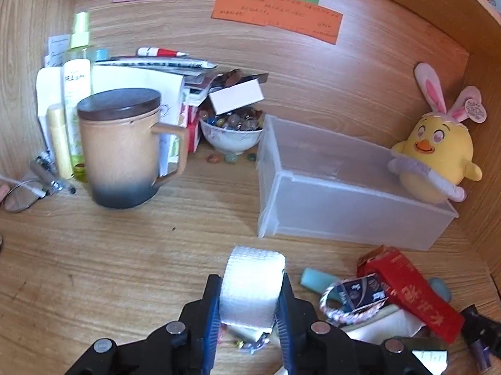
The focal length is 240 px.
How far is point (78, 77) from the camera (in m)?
0.183
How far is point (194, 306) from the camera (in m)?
0.089
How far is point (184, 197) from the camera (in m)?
0.280
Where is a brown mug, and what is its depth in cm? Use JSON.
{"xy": [119, 127], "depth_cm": 18.2}
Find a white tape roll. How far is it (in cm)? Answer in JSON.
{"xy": [252, 281], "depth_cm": 10.3}
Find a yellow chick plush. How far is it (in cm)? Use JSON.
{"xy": [440, 142], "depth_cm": 31.2}
